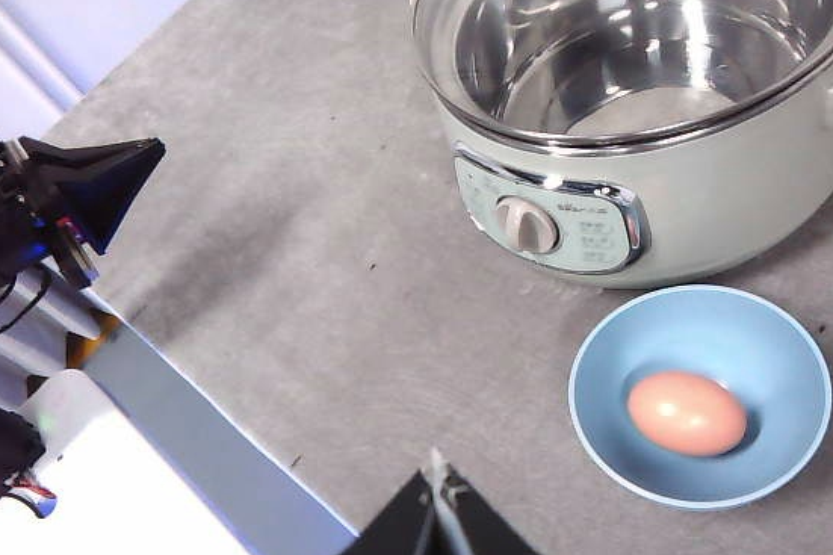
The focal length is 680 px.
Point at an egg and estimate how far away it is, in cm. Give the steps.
Pixel: (684, 412)
Endpoints: (674, 451), (700, 375)
Span in pixels = sqrt((700 - 674)^2 + (451 - 375)^2) = 80 px
Actual span: about 4.2 cm
Depth = focal length * actual span / span in pixels = 680 * 4.2 / 80 = 35.7 cm
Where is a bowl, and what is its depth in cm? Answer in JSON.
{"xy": [720, 333], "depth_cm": 37.3}
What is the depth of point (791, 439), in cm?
33.0
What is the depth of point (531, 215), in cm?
35.7
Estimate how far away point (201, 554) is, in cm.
45.4
